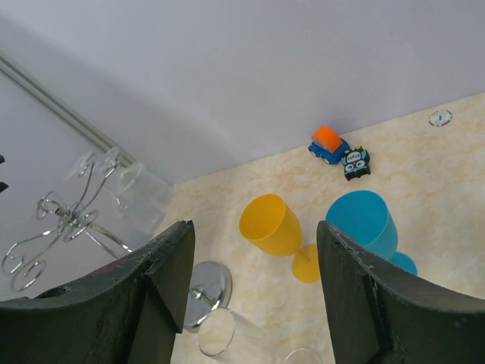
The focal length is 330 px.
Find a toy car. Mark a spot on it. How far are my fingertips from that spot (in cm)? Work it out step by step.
Where the fingertips would meet: at (252, 227), depth ≈ 14.9 cm
Toy car: at (328, 147), depth ≈ 68.8 cm
Ahead = object depth - fingertip depth = 68.8 - 14.9 = 53.9 cm
Right of the fingertips ≈ 14.1 cm
Down from the fingertips ≈ -9.3 cm
Total distance = sqrt(ahead^2 + right^2 + down^2) = sqrt(53.9^2 + 14.1^2 + (-9.3)^2) = 56.5 cm
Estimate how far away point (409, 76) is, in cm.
62.9
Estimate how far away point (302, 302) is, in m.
0.565
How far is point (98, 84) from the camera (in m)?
0.787
